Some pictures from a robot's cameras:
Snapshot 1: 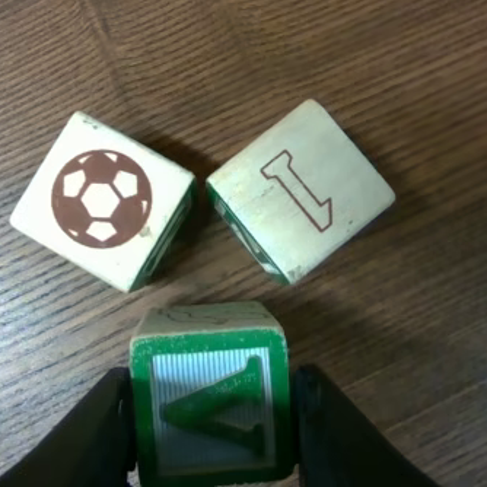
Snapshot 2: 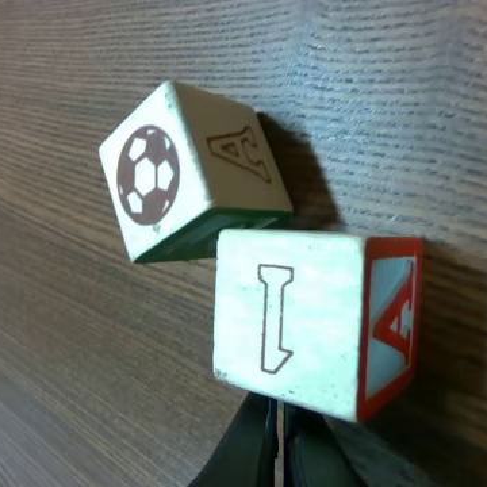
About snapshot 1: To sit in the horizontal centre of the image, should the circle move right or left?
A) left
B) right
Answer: B) right
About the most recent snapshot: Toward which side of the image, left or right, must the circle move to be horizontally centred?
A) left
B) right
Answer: B) right
